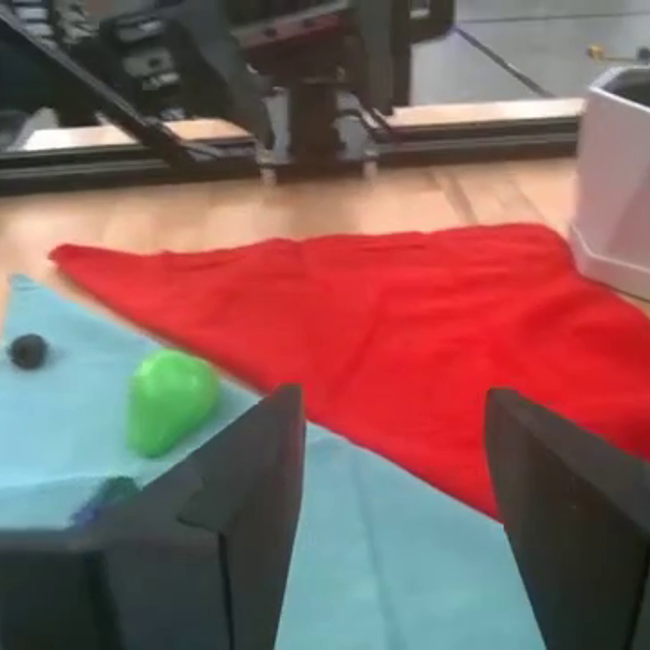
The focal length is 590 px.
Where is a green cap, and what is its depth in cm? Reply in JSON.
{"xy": [174, 389], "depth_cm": 32.7}
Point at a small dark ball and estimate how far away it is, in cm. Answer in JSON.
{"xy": [29, 345], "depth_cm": 39.0}
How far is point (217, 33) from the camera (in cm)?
28.4
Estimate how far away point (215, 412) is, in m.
0.35
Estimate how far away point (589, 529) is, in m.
0.07
